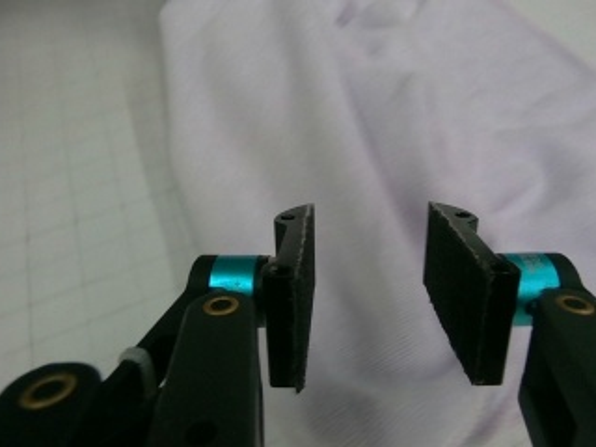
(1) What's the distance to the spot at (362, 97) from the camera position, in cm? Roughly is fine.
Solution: 25 centimetres
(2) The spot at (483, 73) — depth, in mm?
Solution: 258 millimetres
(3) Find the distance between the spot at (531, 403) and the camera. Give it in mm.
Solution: 69 millimetres
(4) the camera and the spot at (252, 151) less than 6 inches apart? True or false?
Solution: false
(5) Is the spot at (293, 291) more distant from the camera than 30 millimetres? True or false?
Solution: true
